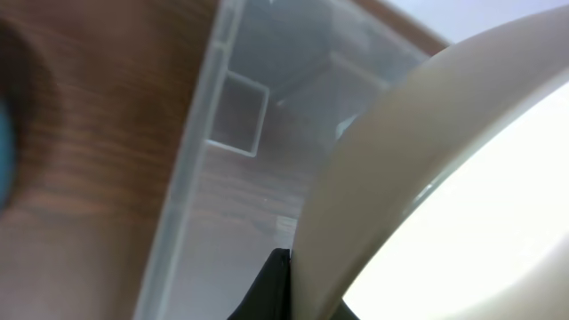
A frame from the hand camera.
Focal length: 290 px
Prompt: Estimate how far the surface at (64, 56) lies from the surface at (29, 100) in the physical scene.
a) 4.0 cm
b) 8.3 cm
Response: a

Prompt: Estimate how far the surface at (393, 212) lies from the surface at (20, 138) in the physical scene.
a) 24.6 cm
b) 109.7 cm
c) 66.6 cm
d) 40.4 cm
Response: a

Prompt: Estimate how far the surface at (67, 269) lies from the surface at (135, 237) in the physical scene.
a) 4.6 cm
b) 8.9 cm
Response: a

